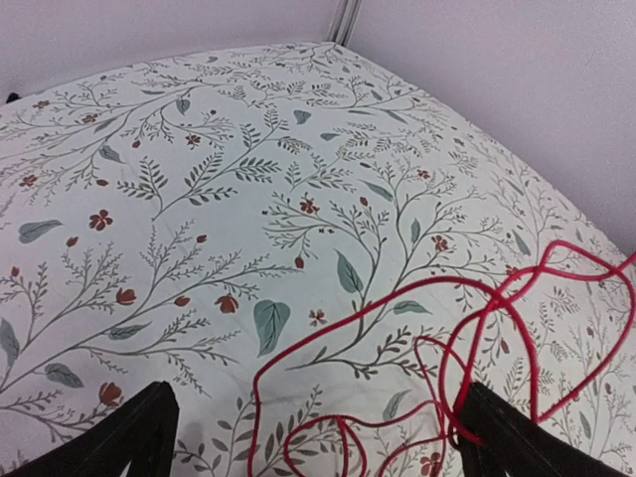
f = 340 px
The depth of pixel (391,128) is 362 mm.
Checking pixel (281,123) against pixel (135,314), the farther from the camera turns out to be pixel (281,123).
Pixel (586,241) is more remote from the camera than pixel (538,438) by 281 mm.
